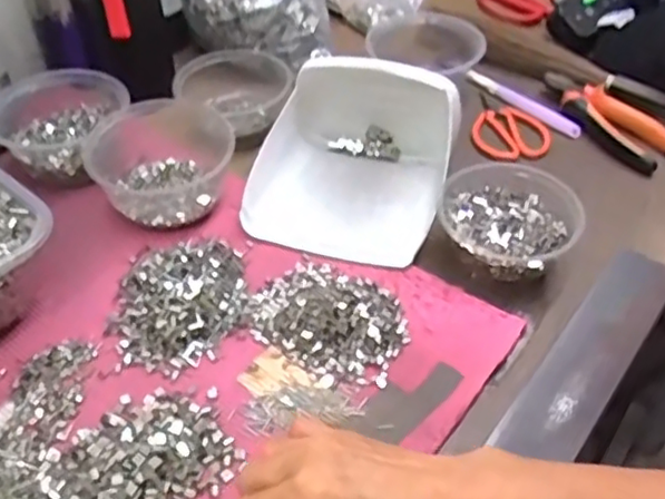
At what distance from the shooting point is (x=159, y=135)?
2.130ft

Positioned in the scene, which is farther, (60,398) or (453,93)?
(453,93)

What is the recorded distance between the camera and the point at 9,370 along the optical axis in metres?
0.474

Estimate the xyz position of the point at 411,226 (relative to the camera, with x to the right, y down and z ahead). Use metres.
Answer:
(0.064, -0.018, 0.569)

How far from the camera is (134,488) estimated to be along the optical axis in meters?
0.402

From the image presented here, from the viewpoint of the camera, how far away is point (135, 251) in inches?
21.77

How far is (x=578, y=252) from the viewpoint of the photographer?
548 millimetres

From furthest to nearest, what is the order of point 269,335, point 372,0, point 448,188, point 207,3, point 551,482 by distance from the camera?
point 372,0 → point 207,3 → point 448,188 → point 269,335 → point 551,482

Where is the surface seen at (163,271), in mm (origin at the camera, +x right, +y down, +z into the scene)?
(-120, 15, 504)

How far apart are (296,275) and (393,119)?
0.609 feet

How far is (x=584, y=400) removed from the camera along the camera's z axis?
46.2 cm

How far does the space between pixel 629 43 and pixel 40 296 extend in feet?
2.101

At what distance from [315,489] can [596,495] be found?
0.134m

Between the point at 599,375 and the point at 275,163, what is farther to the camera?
the point at 275,163

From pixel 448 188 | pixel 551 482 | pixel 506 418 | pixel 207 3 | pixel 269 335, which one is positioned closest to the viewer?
pixel 551 482

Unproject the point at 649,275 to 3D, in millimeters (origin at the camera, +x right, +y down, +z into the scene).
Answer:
(243, 20, 539)

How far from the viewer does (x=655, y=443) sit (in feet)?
3.753

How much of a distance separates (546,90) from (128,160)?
16.25 inches

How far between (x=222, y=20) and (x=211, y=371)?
38.4 centimetres

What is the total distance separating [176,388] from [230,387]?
0.114ft

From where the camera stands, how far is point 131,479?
1.325ft

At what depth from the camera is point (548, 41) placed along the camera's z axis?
29.40 inches

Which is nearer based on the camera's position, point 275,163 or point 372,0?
point 275,163
